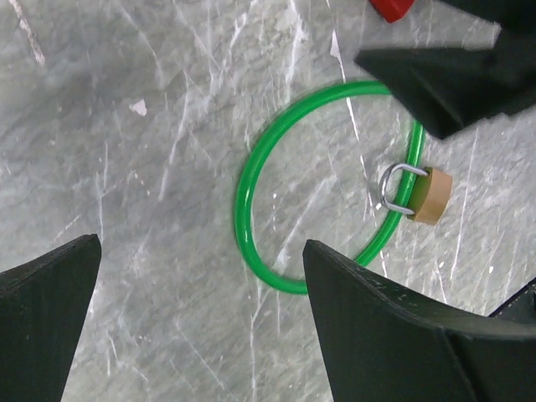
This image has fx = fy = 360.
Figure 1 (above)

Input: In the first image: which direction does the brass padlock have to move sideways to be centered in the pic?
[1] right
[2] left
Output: [2] left
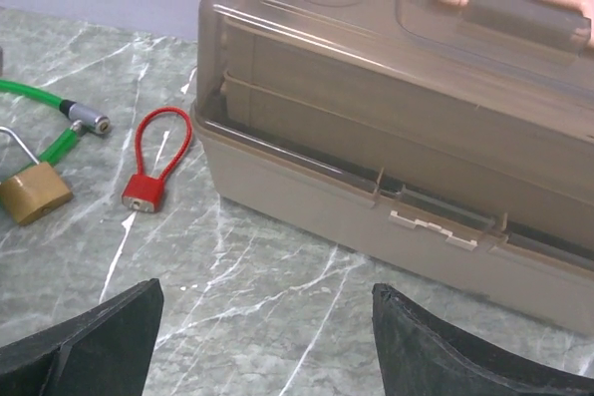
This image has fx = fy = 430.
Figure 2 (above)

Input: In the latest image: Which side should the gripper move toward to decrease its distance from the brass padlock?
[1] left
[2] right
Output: [1] left
